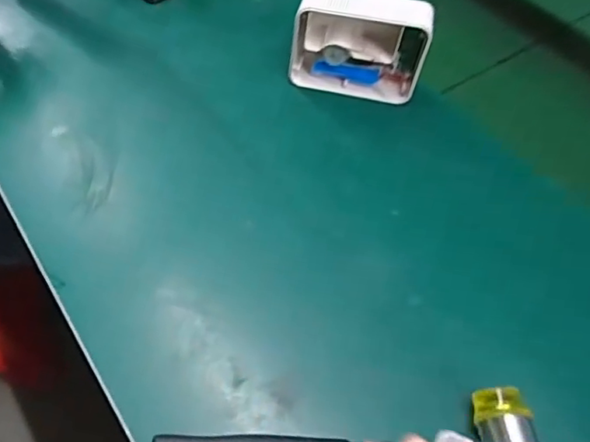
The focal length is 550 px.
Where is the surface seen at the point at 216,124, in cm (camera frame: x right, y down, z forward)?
(-10.6, -13.0, 73.3)

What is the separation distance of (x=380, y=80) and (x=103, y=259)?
0.424 m

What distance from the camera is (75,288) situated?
707 mm

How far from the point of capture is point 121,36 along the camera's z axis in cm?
68.8

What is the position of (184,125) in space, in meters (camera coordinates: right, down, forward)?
(-0.148, -0.128, 0.725)

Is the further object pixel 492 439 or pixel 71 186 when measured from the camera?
pixel 71 186

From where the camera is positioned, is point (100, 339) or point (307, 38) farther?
point (100, 339)

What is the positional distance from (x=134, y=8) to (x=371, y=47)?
333 mm

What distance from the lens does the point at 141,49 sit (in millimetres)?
697

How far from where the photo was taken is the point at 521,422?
1.305ft

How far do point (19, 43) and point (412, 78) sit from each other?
1.463ft

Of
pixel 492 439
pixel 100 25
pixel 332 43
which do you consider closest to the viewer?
pixel 492 439

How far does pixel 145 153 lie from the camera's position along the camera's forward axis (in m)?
0.723

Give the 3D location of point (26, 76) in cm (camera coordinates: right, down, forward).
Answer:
(-32.2, -17.4, 61.9)

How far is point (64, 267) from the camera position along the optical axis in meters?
0.703

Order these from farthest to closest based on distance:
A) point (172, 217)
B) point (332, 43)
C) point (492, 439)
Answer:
1. point (172, 217)
2. point (332, 43)
3. point (492, 439)

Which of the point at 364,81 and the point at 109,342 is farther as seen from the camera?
the point at 109,342

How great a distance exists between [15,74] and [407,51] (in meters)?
0.444

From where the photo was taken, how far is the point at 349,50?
1.838 feet

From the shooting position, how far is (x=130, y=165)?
2.375 ft

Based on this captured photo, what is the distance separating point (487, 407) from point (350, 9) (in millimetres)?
360

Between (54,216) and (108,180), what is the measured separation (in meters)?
0.085

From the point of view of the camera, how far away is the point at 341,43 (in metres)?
0.559
